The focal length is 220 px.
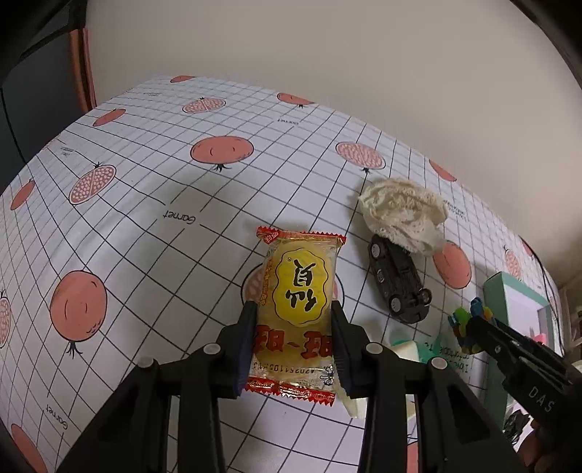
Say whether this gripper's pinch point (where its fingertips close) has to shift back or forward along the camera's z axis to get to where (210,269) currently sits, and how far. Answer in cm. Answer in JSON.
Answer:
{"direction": "forward", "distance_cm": 2.2}

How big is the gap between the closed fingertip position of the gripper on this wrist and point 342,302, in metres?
0.05

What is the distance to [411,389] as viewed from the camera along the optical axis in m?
0.06

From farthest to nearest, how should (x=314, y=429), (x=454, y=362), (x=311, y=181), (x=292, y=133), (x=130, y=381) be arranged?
1. (x=292, y=133)
2. (x=311, y=181)
3. (x=454, y=362)
4. (x=314, y=429)
5. (x=130, y=381)

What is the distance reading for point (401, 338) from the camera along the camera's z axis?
0.15 metres

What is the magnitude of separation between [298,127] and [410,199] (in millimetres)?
188

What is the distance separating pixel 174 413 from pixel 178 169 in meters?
0.21

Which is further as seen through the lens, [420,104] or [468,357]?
[420,104]

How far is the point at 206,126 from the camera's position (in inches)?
9.80

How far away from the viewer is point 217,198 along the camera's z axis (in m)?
0.19

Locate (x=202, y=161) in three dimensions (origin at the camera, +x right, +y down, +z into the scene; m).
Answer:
(-0.093, -0.095, 0.210)

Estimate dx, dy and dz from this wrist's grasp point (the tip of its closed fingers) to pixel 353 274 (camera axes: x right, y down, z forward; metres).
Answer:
(0.051, -0.016, 0.040)

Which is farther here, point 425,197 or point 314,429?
point 425,197

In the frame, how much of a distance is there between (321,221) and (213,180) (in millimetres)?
108

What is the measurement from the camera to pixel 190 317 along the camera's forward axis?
13.2 cm

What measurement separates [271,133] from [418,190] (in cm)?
18.8

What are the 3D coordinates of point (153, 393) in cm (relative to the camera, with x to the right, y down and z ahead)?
(-4.4, 4.6, 5.1)

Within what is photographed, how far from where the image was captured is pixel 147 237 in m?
0.15

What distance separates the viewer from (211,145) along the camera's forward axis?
22.7 cm

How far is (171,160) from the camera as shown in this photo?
205 mm

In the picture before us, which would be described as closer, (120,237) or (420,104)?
(120,237)

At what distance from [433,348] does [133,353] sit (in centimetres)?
22.8

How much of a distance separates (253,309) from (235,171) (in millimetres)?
152

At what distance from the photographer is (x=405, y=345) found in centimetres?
11.4

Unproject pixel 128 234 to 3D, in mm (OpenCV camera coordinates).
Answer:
(-135, -14, 152)

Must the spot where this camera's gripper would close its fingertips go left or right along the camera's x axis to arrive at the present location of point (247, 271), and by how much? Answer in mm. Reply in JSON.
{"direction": "left", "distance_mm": 30}

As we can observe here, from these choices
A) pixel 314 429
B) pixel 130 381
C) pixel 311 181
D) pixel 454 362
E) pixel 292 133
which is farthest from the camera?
pixel 292 133
